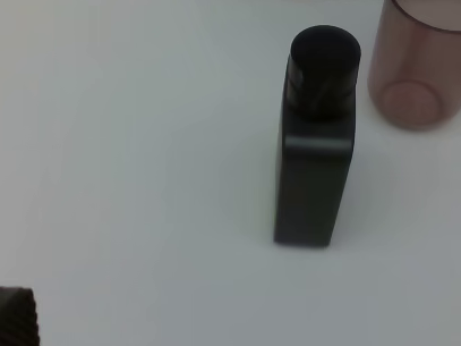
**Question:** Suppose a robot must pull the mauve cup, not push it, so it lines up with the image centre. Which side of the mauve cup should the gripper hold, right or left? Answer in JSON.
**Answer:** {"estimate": "left"}

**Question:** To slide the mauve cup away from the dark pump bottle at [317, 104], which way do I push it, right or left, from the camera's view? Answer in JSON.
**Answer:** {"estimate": "right"}

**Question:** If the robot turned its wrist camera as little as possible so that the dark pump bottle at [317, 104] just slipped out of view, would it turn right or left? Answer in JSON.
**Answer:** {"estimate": "left"}

